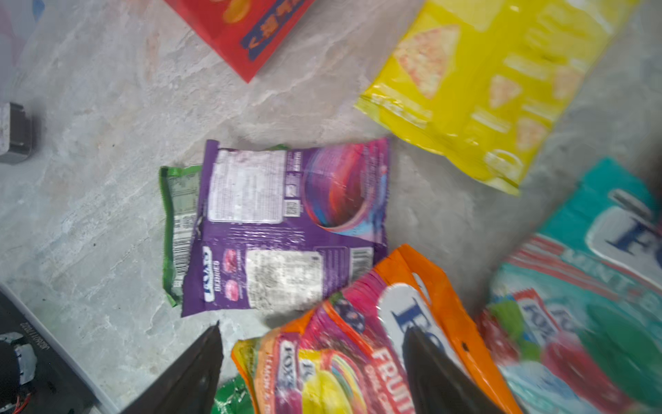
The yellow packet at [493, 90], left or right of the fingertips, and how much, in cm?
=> Right by 13.0 cm
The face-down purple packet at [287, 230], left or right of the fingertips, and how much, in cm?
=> Left by 1.9 cm
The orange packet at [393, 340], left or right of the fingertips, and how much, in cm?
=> Right by 5.6 cm
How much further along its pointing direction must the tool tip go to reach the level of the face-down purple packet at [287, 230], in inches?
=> 3.6 in
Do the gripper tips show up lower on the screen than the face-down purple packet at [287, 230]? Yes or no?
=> Yes
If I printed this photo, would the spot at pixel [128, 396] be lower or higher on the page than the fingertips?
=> Lower
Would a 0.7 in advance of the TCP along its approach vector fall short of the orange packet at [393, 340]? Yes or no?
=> Yes
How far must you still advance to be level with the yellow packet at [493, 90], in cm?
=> 11.7 cm
